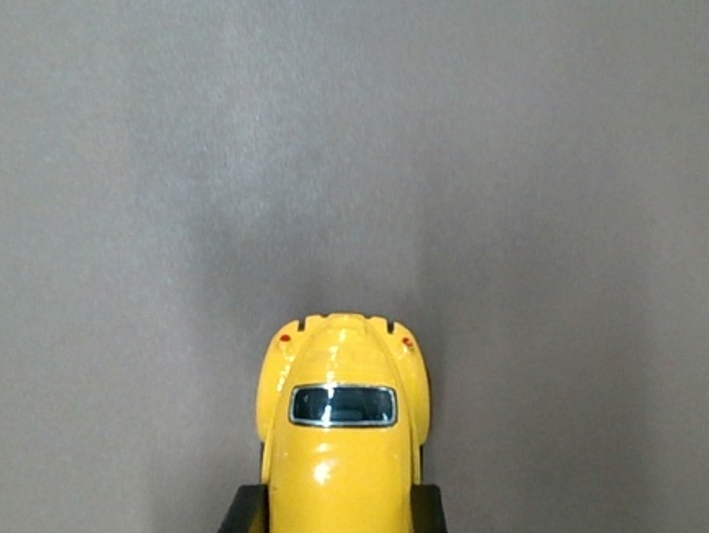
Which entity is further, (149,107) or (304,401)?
(149,107)

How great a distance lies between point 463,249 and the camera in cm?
18.3

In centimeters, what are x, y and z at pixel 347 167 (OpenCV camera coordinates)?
(-0.2, -2.8, 18.3)

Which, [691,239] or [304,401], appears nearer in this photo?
[304,401]

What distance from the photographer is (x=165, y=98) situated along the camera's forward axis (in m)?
0.183

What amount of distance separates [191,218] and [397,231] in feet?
0.193

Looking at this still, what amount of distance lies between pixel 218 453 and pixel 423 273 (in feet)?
0.260

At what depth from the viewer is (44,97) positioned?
0.598 ft

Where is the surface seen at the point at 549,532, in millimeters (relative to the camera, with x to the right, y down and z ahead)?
(59, 80, 184)

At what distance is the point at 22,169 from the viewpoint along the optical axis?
0.183 meters

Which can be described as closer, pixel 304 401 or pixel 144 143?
pixel 304 401

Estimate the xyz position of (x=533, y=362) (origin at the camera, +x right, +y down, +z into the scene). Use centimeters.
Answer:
(5.3, 2.8, 18.4)

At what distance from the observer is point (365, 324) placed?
158mm

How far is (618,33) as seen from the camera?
18.3cm

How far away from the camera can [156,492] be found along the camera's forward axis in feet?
0.603

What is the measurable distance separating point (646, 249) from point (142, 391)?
0.502 feet

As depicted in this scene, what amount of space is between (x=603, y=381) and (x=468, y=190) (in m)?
0.070

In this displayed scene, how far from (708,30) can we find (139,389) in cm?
19.7

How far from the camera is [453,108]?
18.3 centimetres

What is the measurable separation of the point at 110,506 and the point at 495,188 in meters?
0.145

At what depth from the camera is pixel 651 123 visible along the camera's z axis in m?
0.183
